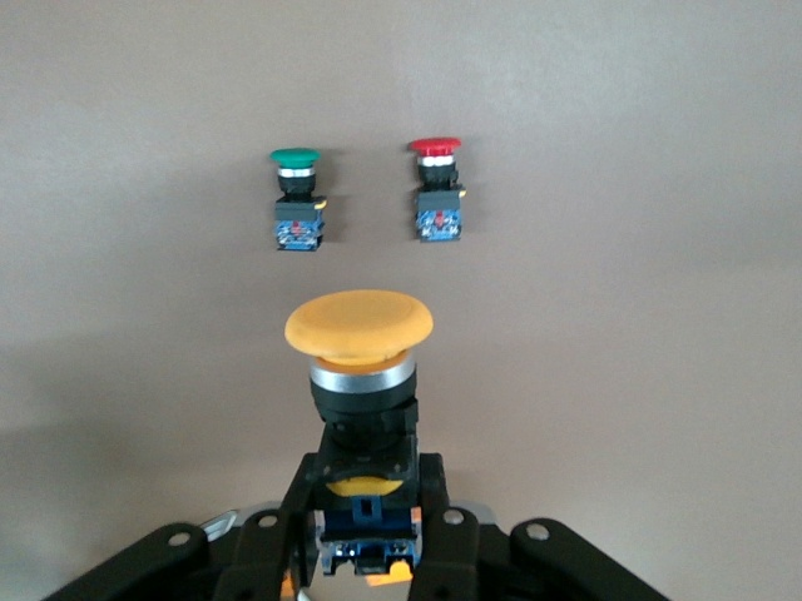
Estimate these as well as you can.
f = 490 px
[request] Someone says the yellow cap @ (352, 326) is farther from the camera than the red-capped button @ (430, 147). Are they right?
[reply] no
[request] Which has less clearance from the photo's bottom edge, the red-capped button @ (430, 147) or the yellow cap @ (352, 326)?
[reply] the yellow cap
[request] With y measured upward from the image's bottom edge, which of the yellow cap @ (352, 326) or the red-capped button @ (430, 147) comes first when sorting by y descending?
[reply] the red-capped button
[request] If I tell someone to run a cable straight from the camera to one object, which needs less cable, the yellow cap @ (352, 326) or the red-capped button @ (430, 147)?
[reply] the yellow cap
